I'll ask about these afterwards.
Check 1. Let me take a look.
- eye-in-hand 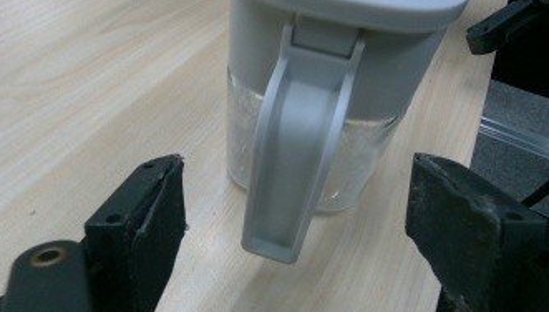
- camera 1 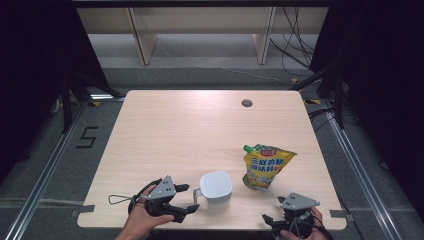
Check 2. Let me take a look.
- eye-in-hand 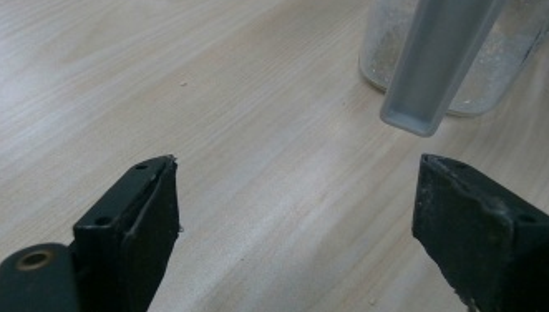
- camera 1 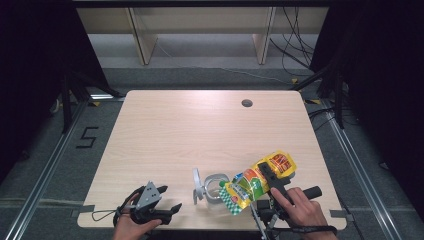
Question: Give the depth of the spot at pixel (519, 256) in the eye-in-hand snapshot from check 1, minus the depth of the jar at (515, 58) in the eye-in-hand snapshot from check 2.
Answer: -8.2cm

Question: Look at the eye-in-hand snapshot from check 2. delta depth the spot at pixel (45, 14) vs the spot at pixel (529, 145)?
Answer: approximately 6.0cm

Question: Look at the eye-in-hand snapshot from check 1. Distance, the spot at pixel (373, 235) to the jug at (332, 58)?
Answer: approximately 10.9cm

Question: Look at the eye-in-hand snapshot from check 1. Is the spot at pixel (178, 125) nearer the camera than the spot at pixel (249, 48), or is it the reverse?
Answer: the spot at pixel (249, 48)

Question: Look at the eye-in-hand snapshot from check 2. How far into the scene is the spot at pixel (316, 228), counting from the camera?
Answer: approximately 14.6cm

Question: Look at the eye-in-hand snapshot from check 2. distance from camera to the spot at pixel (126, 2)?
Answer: approximately 23.6cm

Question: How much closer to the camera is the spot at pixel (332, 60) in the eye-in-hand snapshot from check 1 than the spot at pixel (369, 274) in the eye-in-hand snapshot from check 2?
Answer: 3.5cm

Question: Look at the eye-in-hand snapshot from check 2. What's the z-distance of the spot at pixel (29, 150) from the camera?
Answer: approximately 16.6cm

